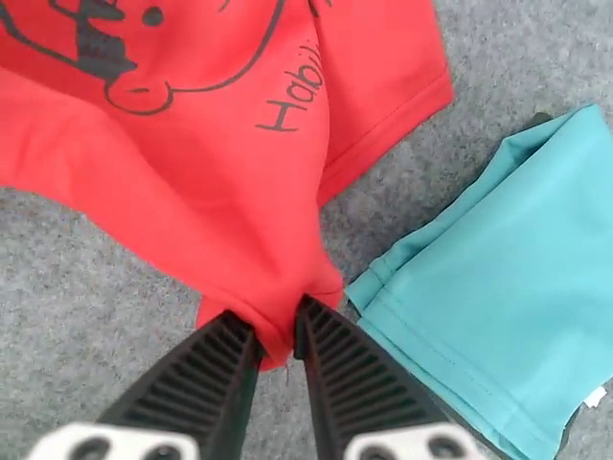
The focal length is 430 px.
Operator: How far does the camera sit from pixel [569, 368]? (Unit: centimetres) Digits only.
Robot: 24.1
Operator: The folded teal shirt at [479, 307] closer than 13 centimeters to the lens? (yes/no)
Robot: no
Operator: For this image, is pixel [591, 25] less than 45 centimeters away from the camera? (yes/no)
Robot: yes
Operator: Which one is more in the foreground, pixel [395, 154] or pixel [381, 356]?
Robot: pixel [381, 356]
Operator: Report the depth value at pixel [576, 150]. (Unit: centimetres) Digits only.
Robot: 21.9
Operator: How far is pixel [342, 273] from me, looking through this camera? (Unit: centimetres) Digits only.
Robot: 25.0
